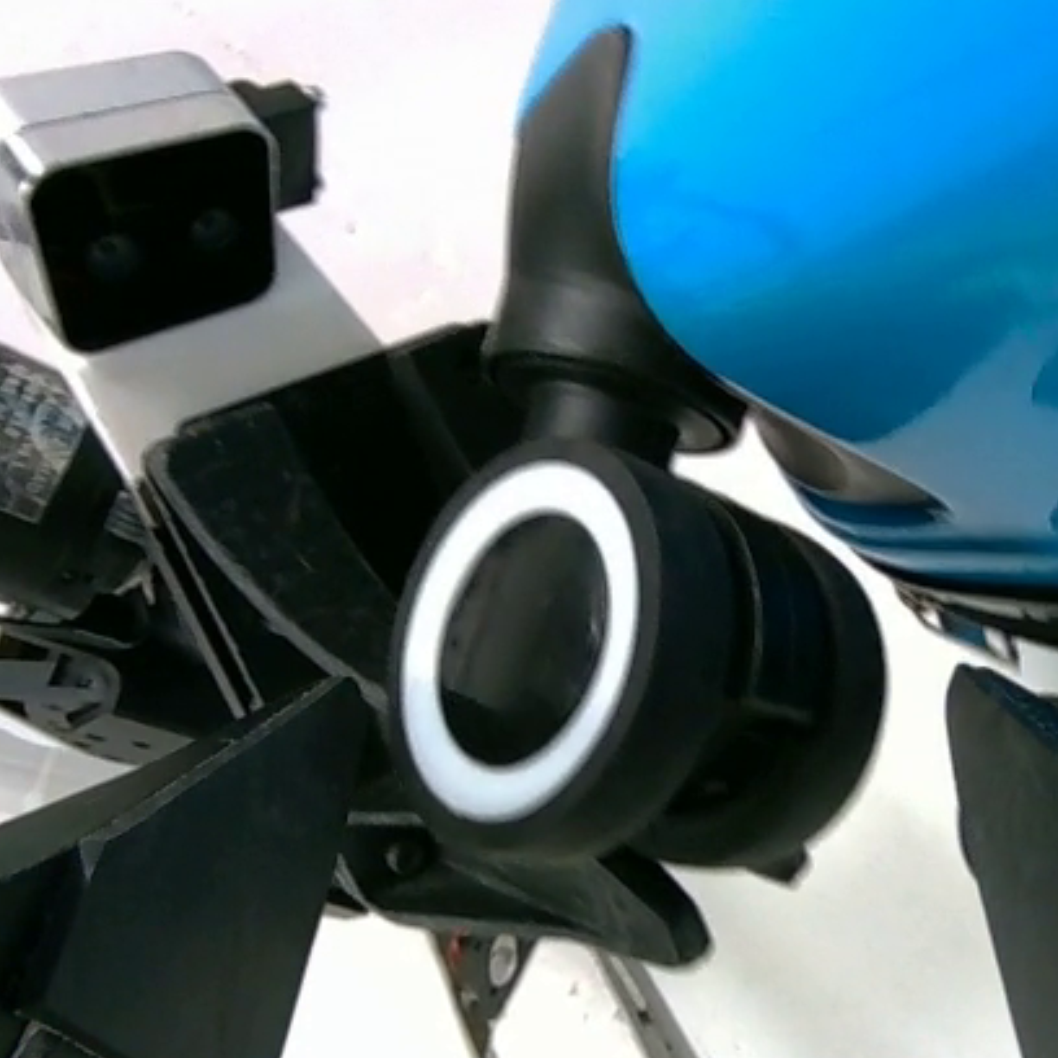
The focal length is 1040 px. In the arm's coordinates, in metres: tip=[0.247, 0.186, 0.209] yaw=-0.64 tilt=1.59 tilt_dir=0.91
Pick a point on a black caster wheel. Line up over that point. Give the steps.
Black caster wheel: pixel (517, 644)
Spot straight below the gripper: (641, 677)
Gap right in the image ≈ 0.005 m (measured in the arm's xy plane; from this camera angle, the point appears left of the landing spot)
Gap up in the image ≈ -0.007 m (measured in the arm's xy plane; from this camera angle, the point appears above the landing spot)
Image right, in the arm's axes = (cos(yaw), sin(yaw)) = (cos(-0.64), sin(-0.64)) = (0.802, -0.597)
Image up, in the arm's axes = (-sin(yaw), cos(yaw)) = (0.597, 0.802)
Move = gap right × image right + gap up × image up = 0.005 × (0.802, -0.597) + (-0.007) × (0.597, 0.802) = (0.000, -0.009) m
New position = tip + move = (0.247, 0.186) + (0.000, -0.009) = (0.247, 0.177) m
Length of the move = √(0.000² + (-0.009)²) = 0.009 m
Lined up before moving (within 0.02 m)? 0.009 < 0.02, so yes
